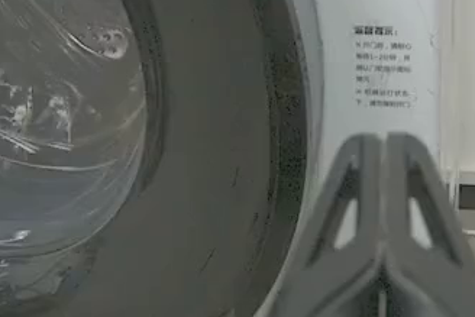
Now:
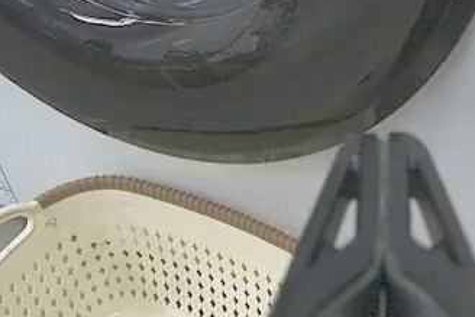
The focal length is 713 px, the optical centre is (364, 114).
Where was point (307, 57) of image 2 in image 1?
[145, 288]
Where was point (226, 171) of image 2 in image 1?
out of view
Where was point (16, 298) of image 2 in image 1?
out of view
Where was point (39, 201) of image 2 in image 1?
out of view
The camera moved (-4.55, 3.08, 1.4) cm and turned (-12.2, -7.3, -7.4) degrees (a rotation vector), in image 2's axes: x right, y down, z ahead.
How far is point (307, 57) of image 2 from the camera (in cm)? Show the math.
Match in image 1: (145, 288)
Lens distortion: small
With the camera's turn undone = (145, 288) rotated by (12.2, 7.3, 7.4) degrees = (235, 108)
Shift in x = 235 - 307 = -72 px
Pixels from centre = 235 - 364 = -129 px
Depth = (focal length · move right - pixels from centre · move ahead) / shift = (713 · (-4.55) - (-129) · 1.4) / (-72) = (-3244.15 - (-180.6)) / (-72) = -3063.55 / (-72) = 42.5 cm
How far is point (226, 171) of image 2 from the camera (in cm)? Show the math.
Match in image 1: out of view, so can't triangulate
Depth by eye ≈ 58.9 cm
